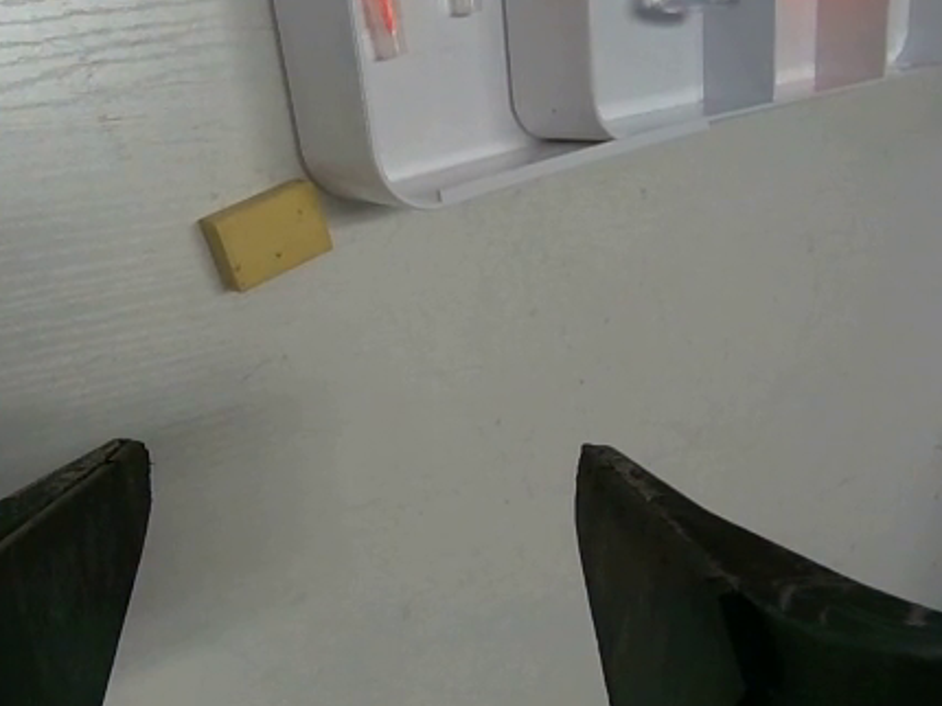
- From the wrist camera, does the beige eraser show up left or right of the gripper?
1) left
2) right
- 1
- Report fingertip-to-white divided tray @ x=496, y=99 range.
1) 12.5 centimetres
2) 18.0 centimetres
3) 8.7 centimetres
4) 26.0 centimetres
- 2
